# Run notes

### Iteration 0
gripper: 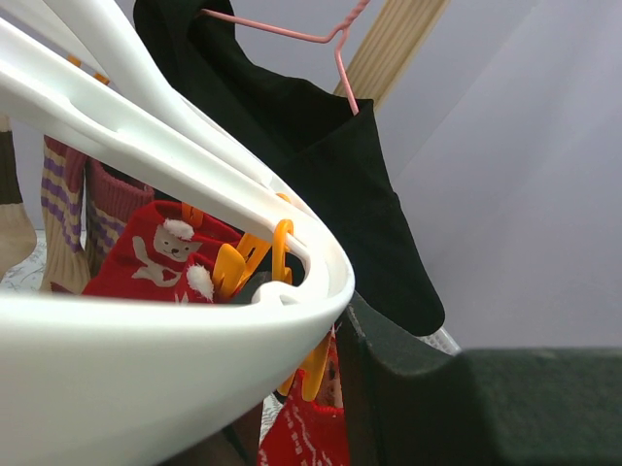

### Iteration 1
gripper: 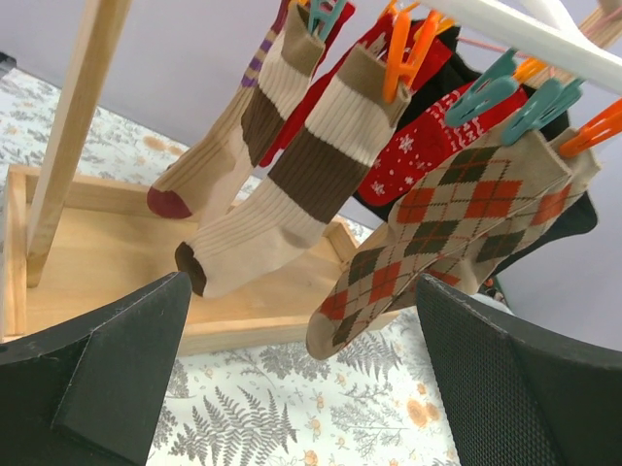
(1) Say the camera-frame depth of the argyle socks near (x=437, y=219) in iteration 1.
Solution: I'd estimate 33.6 cm.
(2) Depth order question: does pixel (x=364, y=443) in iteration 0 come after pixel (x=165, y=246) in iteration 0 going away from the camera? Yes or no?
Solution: No
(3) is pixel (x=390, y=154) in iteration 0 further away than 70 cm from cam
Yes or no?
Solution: Yes
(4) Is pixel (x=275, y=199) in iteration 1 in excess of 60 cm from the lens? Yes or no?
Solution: No
